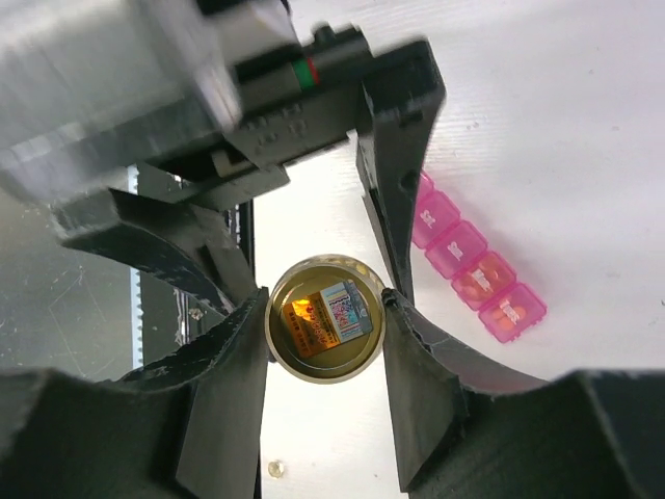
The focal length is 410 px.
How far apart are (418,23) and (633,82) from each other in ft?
0.516

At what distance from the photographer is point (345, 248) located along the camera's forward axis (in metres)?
0.336

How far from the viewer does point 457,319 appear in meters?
0.308

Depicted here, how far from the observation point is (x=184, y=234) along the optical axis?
0.145 m

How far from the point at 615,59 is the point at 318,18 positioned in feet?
0.744

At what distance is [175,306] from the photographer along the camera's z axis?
38.7 cm

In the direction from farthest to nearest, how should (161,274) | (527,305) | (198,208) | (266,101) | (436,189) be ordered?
(436,189) > (527,305) > (198,208) > (161,274) > (266,101)

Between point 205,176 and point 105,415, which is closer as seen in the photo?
point 105,415

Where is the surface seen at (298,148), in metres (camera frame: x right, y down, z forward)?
(-0.012, -0.036, 0.143)

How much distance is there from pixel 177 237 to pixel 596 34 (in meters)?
0.310

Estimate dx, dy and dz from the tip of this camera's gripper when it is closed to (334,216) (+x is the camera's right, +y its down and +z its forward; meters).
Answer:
(0.003, -0.045, 0.190)

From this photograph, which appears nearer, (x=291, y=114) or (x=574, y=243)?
(x=291, y=114)

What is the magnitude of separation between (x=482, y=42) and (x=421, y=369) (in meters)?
0.299

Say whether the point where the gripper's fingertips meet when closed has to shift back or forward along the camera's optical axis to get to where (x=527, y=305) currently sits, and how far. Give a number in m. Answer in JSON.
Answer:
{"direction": "forward", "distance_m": 0.122}

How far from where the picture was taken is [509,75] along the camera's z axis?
0.296 metres

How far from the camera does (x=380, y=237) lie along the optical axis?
0.565ft

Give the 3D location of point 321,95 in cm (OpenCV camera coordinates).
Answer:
(-0.3, -4.3, 11.2)

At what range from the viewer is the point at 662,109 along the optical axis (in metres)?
0.266

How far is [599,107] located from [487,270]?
13.6cm

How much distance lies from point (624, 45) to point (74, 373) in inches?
22.44

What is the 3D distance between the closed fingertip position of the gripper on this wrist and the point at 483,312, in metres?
0.172

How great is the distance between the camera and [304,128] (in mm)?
129

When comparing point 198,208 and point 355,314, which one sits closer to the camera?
point 355,314

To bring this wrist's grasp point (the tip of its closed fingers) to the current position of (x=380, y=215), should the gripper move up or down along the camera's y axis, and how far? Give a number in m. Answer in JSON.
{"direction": "up", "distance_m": 0.030}

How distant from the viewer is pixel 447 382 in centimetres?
6.7

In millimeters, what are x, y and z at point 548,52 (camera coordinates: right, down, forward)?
(154, -142, 287)

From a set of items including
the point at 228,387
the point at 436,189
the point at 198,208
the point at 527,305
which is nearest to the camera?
the point at 228,387
